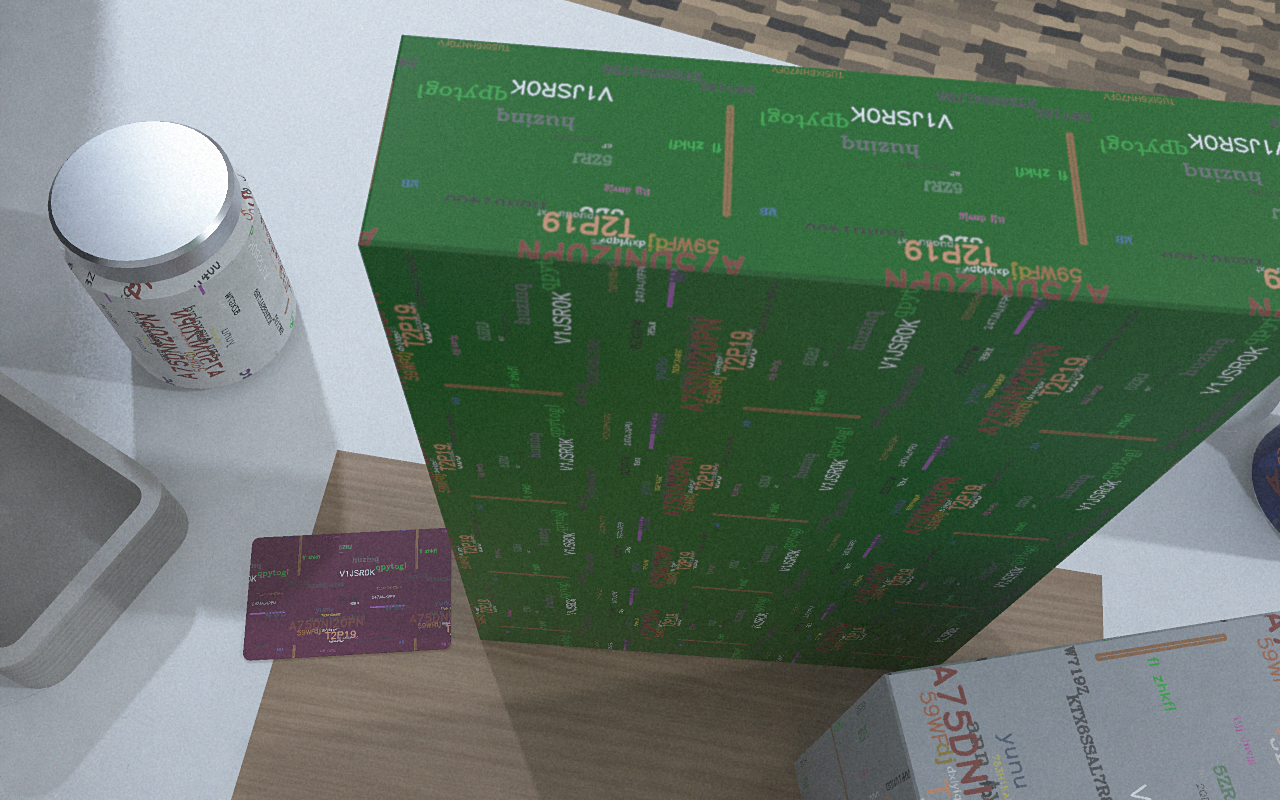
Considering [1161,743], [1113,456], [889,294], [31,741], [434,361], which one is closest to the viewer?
[889,294]

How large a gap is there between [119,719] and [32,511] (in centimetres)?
10.3

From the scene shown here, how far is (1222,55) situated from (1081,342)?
5.366ft

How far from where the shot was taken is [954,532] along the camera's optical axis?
0.34 meters

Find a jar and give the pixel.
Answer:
(173, 252)

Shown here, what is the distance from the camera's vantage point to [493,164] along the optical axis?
0.755ft

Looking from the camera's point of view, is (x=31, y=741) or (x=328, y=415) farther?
(x=328, y=415)

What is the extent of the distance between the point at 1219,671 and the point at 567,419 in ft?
0.67

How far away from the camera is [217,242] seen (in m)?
0.46

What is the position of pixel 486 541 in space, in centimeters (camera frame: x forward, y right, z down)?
(37.2, -5.0, 4.6)

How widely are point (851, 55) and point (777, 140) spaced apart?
144.3 centimetres

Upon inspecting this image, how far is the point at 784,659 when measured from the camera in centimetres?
48.3

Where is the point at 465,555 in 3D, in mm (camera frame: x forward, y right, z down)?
(386, -59, 52)

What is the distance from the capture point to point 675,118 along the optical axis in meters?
0.24

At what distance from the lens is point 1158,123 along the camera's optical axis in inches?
9.56

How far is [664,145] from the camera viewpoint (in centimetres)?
23.4

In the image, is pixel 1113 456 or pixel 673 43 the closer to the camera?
pixel 1113 456

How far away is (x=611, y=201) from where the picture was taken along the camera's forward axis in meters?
0.23
